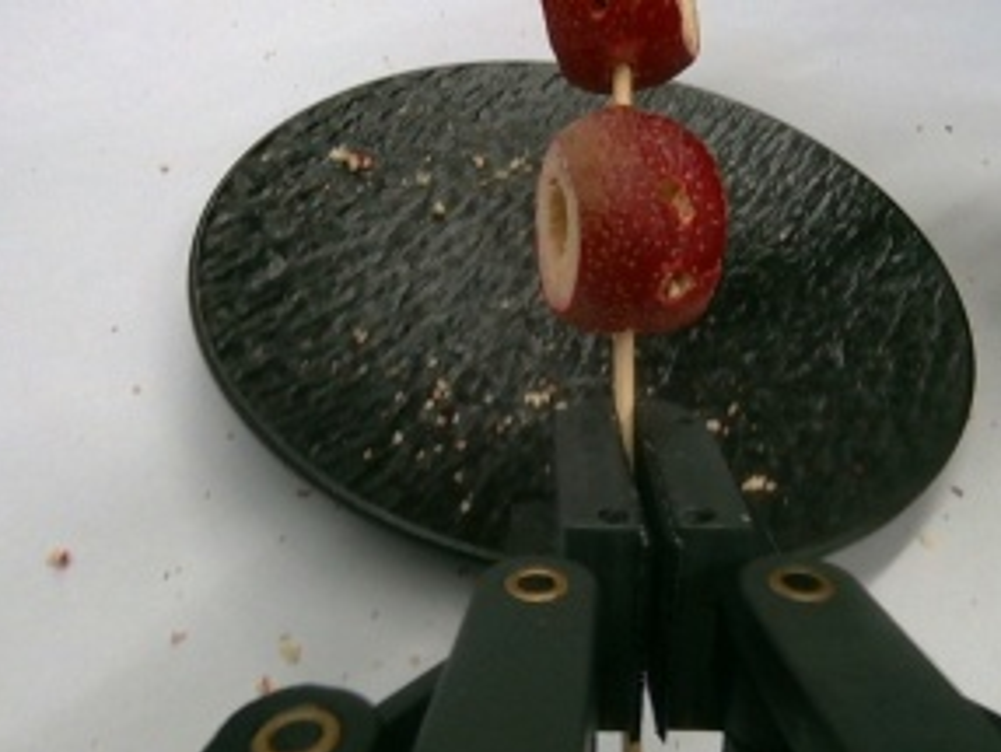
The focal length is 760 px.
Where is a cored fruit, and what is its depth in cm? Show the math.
Pixel: (631, 201)
Opposite edges: (631, 110), (631, 330)
Size in the image = 330 − 110 = 220 px
Physical size ≈ 2.5 cm
Depth = focal length × physical size ÷ size in the image = 760 × 2.5 ÷ 220 = 8.6 cm
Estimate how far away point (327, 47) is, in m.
0.31
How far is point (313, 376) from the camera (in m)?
0.17
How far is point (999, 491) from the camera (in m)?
0.20
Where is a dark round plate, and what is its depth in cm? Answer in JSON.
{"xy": [400, 365], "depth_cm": 18.7}
